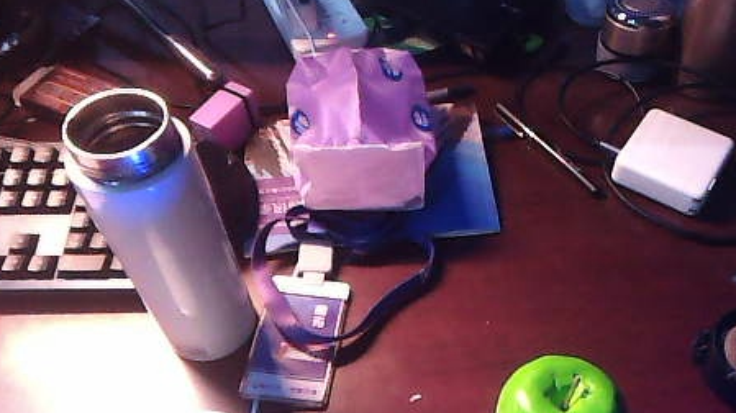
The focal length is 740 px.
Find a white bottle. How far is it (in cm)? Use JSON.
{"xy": [131, 166], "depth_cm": 39.8}
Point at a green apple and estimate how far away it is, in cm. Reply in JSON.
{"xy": [558, 412], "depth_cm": 44.1}
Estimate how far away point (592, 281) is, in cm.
58.7
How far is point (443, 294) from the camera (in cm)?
57.8
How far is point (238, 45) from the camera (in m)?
0.761
